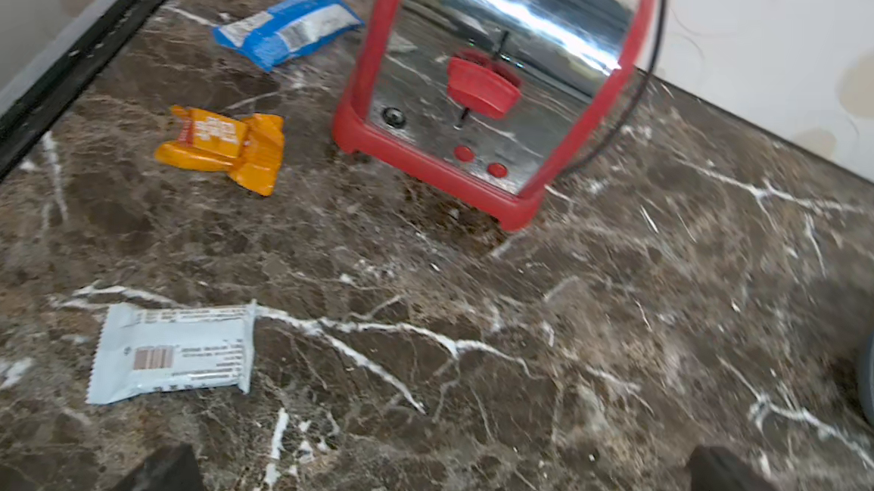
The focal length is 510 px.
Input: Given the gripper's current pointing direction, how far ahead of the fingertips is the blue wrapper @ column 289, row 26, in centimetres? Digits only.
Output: 39
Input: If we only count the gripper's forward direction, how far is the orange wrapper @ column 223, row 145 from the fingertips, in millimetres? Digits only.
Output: 277
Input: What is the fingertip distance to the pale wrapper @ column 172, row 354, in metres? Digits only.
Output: 0.26
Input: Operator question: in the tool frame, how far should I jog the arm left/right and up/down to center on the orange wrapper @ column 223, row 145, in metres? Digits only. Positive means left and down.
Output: [0.16, 0.06]
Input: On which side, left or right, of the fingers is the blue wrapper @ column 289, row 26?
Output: left
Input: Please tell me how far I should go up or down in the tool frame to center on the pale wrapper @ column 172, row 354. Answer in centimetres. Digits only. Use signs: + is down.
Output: 13
